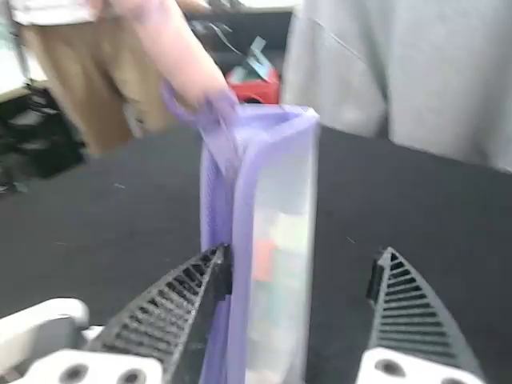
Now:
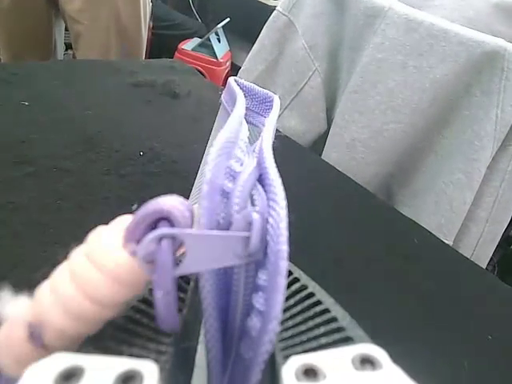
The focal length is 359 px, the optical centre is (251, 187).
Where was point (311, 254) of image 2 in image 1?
[400, 237]
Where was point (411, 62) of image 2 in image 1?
[448, 9]
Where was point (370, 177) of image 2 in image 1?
[450, 139]
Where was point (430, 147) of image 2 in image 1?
[504, 85]
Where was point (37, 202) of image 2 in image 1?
[146, 262]
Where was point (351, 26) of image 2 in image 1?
[373, 1]
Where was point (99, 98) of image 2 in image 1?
[172, 159]
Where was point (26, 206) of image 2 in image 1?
[139, 267]
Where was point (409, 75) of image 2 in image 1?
[451, 22]
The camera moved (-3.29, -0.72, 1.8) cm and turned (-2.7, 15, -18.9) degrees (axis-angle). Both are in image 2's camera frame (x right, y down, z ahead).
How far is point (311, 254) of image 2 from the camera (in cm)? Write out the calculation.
In image 1: (400, 237)
Lens distortion: small
Corrected for the turn = (400, 237) rotated by (2.7, -15, 18.9) degrees = (280, 245)
Shift in x = 280 − 311 = -31 px
Pixels from centre = 280 − 251 = 29 px
Depth = (focal length × move right − pixels from centre × move ahead) / shift = (359 × (-3.29) − 29 × 1.8) / (-31) = (-1181.11 − 52.2) / (-31) = -1233.31 / (-31) = 39.8 cm
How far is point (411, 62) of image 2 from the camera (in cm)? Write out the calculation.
In image 1: (448, 9)
Lens distortion: small
Corrected for the turn = (448, 9) rotated by (2.7, -15, 18.9) degrees = (386, 62)
Shift in x = 386 − 411 = -25 px
Pixels from centre = 386 − 251 = 135 px
Depth = (focal length × move right − pixels from centre × move ahead) / shift = (359 × (-3.29) − 135 × 1.8) / (-25) = (-1181.11 − 243) / (-25) = -1424.11 / (-25) = 57.0 cm
